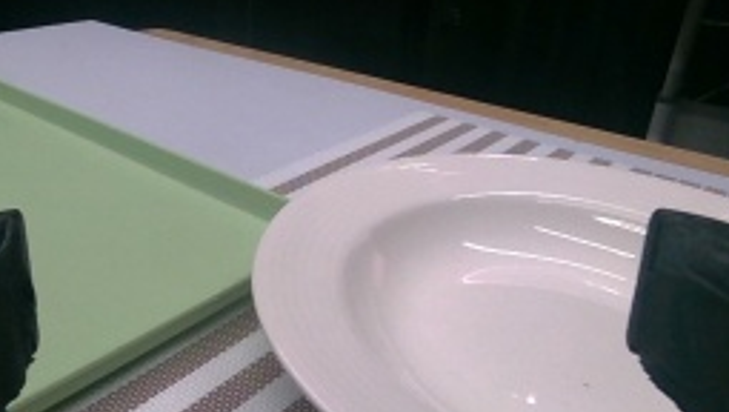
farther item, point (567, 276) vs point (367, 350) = point (567, 276)
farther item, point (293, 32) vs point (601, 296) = point (293, 32)
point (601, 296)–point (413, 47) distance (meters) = 1.58
